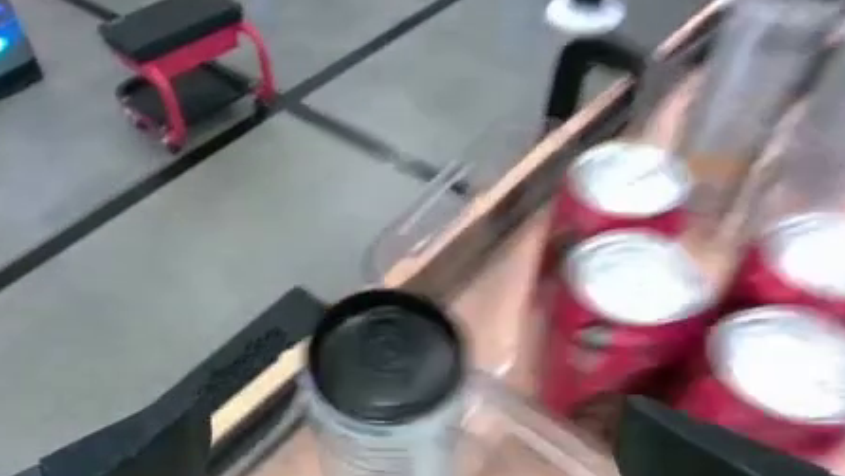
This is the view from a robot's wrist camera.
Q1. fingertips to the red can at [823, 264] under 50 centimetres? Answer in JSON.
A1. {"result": true}

